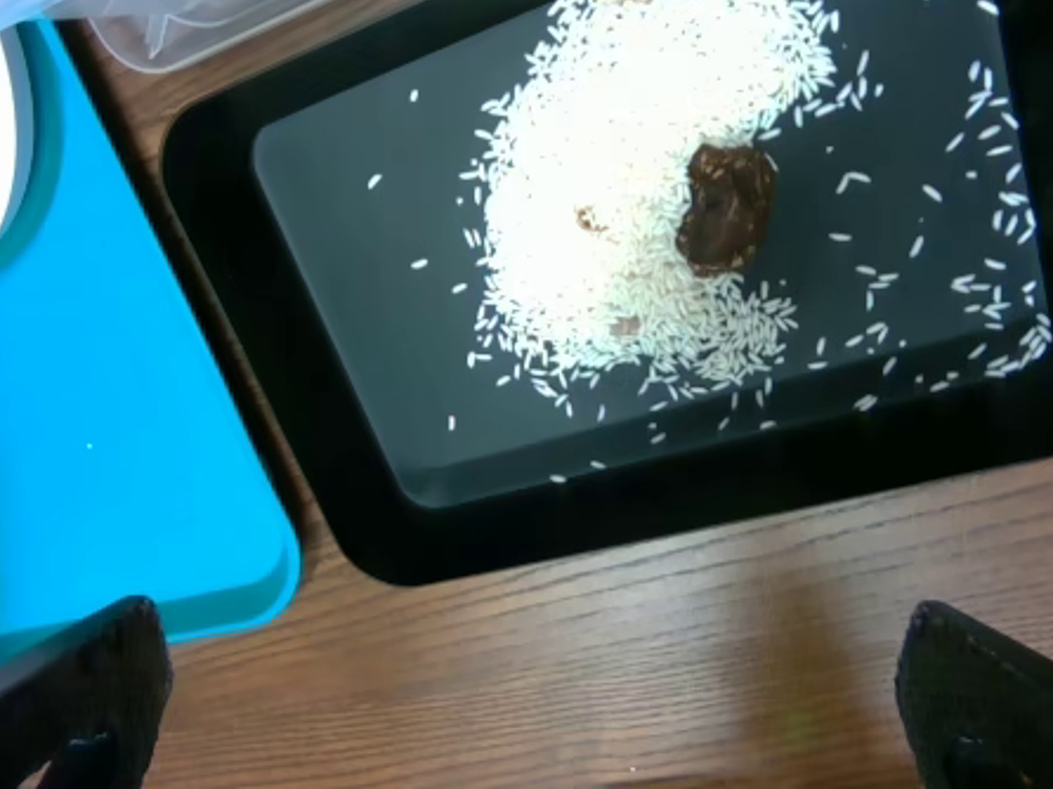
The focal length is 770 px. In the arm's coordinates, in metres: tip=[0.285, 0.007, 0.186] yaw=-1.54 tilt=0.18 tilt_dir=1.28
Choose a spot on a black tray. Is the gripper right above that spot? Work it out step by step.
Black tray: pixel (475, 525)
Spot straight below the gripper: (623, 266)
Gap right in the image: about -0.055 m
Gap up in the image: about -0.110 m
Image right, in the arm's axes = (cos(yaw), sin(yaw)) = (cos(-1.54), sin(-1.54)) = (0.031, -1.000)
Image up, in the arm's axes = (-sin(yaw), cos(yaw)) = (1.000, 0.031)
Move = gap right * image right + gap up * image up = -0.055 * (0.031, -1.000) + (-0.110) * (1.000, 0.031) = (-0.112, 0.052) m
New position = tip + move = (0.285, 0.007) + (-0.112, 0.052) = (0.173, 0.059) m
Distance to move = sqrt((-0.112)^2 + 0.052^2) = 0.123 m
Lined up (within 0.02 m)? 0.123 >= 0.02, so no
